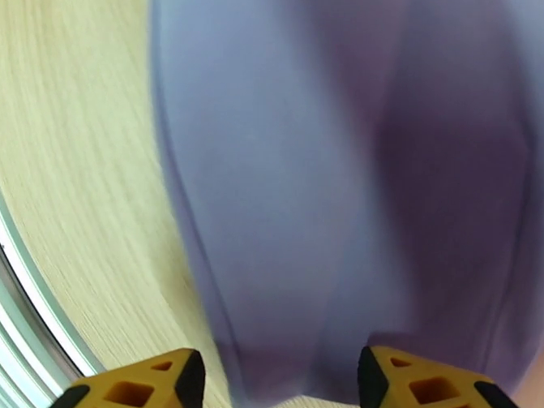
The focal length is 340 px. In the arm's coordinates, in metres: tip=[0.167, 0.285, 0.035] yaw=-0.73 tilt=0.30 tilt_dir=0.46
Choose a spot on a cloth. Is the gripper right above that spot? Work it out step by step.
Cloth: pixel (372, 117)
Spot straight below the gripper: (273, 316)
Error right in the picture ~ 0.030 m
Error up in the picture ~ 0.068 m
Picture right, in the arm's axes = (cos(yaw), sin(yaw)) = (cos(-0.73), sin(-0.73)) = (0.745, -0.667)
Picture up, in the arm's axes = (-sin(yaw), cos(yaw)) = (0.667, 0.745)
Move = error right * picture right + error up * picture up = 0.030 * (0.745, -0.667) + 0.068 * (0.667, 0.745) = (0.068, 0.031) m
New position = tip + move = (0.167, 0.285) + (0.068, 0.031) = (0.235, 0.316) m
Distance to move = sqrt(0.068**2 + 0.031**2) = 0.075 m
Lined up (within 0.02 m)? 0.075 >= 0.02, so no
